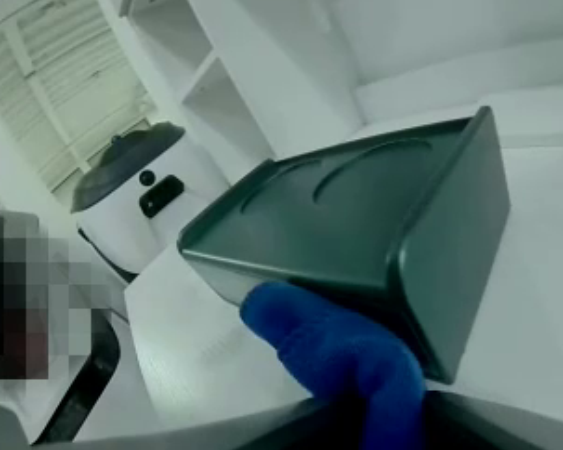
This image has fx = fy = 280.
Could you work out the distance between the blue cloth @ (348, 346) and the spot at (405, 36)?
A: 14.7 inches
B: 21.9 inches
C: 32.6 inches
Answer: B: 21.9 inches
How far does the camera sit from the blue cloth @ (348, 346)?
A: 2.6 inches
B: 5.5 inches
C: 3.8 inches
D: 1.8 inches
Answer: C: 3.8 inches
Could you tell me how far apart the spot at (415, 30) and the spot at (400, 112) really are?
A: 2.8 inches
B: 13.6 inches
C: 6.2 inches
Answer: C: 6.2 inches
what depth is the spot at (262, 264) at
A: 8.9 inches
B: 5.9 inches
C: 3.8 inches
Answer: B: 5.9 inches
In the actual world, the spot at (184, 172) is how far from the spot at (166, 114)?
A: 25.6 inches
B: 17.7 inches
C: 37.2 inches
D: 12.2 inches
Answer: A: 25.6 inches
